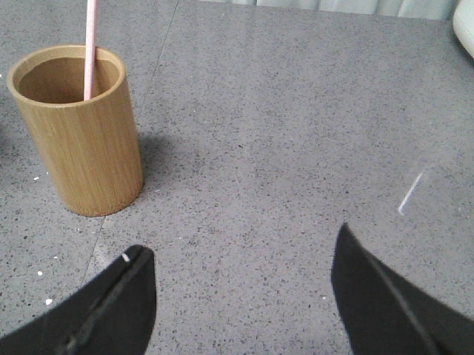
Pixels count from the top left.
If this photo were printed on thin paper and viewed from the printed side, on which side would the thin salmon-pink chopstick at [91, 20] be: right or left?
Left

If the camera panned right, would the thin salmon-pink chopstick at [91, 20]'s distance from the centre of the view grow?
Yes

